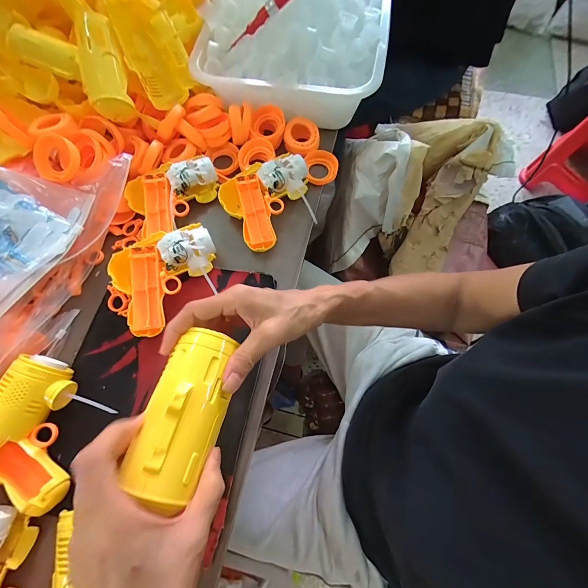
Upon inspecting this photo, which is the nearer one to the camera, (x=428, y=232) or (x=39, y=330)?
(x=39, y=330)

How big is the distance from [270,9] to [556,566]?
0.651 m

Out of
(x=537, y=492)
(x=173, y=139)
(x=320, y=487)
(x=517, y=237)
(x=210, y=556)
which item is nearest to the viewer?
(x=537, y=492)

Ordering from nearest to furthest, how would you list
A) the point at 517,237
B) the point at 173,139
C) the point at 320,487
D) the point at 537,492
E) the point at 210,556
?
the point at 537,492, the point at 210,556, the point at 320,487, the point at 173,139, the point at 517,237

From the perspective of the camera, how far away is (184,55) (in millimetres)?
464

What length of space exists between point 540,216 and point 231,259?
2.382ft

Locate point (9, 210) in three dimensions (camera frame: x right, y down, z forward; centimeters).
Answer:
(-34.5, -10.2, 35.9)

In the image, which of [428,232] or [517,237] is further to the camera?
[517,237]

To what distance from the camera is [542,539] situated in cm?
15.6

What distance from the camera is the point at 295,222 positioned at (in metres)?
0.451

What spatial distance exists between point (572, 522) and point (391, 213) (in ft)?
1.452

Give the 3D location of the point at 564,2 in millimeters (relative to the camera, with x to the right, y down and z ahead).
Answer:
(1406, -1515, 1540)

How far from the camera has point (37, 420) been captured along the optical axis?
32.3 cm

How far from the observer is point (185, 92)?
0.449 metres

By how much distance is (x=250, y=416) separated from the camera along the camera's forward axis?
34.9cm

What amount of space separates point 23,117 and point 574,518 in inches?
27.26

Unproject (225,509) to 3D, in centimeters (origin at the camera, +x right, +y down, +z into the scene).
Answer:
(-7.2, 22.7, 31.2)

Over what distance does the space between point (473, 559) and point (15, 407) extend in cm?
42.2

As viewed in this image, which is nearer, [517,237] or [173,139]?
[173,139]

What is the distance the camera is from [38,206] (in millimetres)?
376

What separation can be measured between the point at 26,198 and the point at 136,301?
0.188 m

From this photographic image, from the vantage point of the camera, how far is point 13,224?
1.184ft

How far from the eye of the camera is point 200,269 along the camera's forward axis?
0.391 meters
